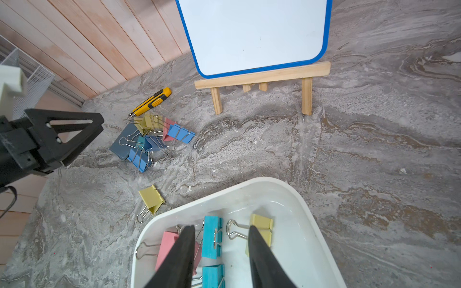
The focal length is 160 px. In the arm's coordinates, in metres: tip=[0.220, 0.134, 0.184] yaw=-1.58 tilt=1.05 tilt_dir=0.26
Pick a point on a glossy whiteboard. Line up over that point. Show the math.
Glossy whiteboard: pixel (248, 36)
Where the gripper would land: (272, 239)
Offset right in the picture ≈ 0.024 m, after correcting for the viewing angle (in raw pixels, the point is left of the landing spot)
Offset up in the picture ≈ 0.253 m
Picture right, in the arm's axes = (cos(yaw), sin(yaw)) = (cos(-1.58), sin(-1.58)) = (-0.009, -1.000)
Picture up, in the arm's axes = (-sin(yaw), cos(yaw)) = (1.000, -0.009)
Move = offset right × picture right + offset up × picture up = 0.024 × (-0.009, -1.000) + 0.253 × (1.000, -0.009) = (0.253, -0.026) m
Target = tip + move = (0.220, 0.134) + (0.253, -0.026) = (0.473, 0.108) m
Length of the move = √(0.253² + (-0.026)²) = 0.254 m
Lined up before moving (within 0.02 m)? 0.254 ≥ 0.02, so no
